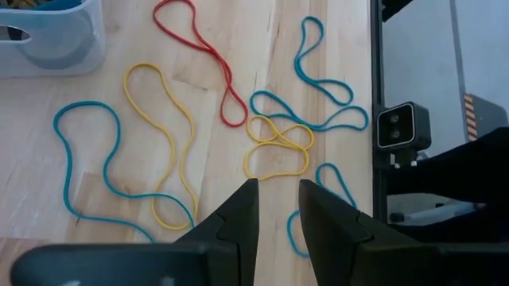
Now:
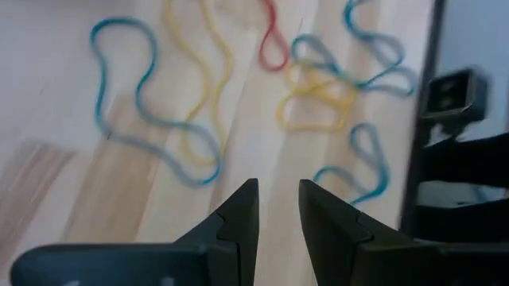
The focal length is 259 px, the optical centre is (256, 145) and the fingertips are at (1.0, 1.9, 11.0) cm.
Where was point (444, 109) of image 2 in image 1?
[395, 140]
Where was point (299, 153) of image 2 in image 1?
[271, 201]
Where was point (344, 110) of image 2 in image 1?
[307, 153]
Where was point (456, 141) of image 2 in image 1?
[411, 165]
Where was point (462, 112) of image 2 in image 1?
[411, 141]
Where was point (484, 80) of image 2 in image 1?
[424, 111]
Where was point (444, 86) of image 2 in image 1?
[391, 119]
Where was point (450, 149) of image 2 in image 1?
[408, 174]
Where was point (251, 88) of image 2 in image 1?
[216, 146]
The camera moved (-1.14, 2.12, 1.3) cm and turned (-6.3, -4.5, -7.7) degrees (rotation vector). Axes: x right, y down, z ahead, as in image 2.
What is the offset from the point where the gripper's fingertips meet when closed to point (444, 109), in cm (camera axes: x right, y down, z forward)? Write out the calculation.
Match in image 1: (395, 140)
Lens distortion: small
Without the rotation = (395, 140) rotated by (6.3, 4.5, 7.7) degrees = (424, 132)
Parallax in y = 132 - 109 = 23 px
Pixels from centre = 132 - 145 = -13 px
Depth = (focal length · move down - pixels from centre · move ahead) / parallax = (259 · 2.12 - (-13) · 1.3) / 23 = (549.08 - (-16.9)) / 23 = 565.98 / 23 = 24.6 cm
Right of the camera ≈ 18.2 cm
Down from the camera ≈ -3.5 cm
From the fingertips = (right, down, depth) - fingertips = (18.2, -3.5, 24.6) - (1.0, 1.9, 11.0) = (17.2, -5.4, 13.6) cm
Between the fingers? no
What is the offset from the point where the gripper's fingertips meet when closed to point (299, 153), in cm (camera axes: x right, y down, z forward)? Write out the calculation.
Match in image 1: (271, 201)
Lens distortion: small
Without the rotation = (271, 201) rotated by (6.3, 4.5, 7.7) degrees = (285, 175)
Parallax in y = 175 - 153 = 22 px
Pixels from centre = 175 - 145 = 30 px
Depth = (focal length · move down - pixels from centre · move ahead) / parallax = (259 · 2.12 - 30 · 1.3) / 22 = (549.08 - 39) / 22 = 510.08 / 22 = 23.2 cm
Right of the camera = (x - centre x) · depth / focal length = (299 - 256) · 23.2 / 259 = 3.9 cm
Down from the camera = (y - centre y) · depth / focal length = (153 - 145) · 23.2 / 259 = 0.7 cm
From the fingertips = (right, down, depth) - fingertips = (3.9, 0.7, 23.2) - (1.0, 1.9, 11.0) = (2.9, -1.2, 12.2) cm
Between the fingers? no
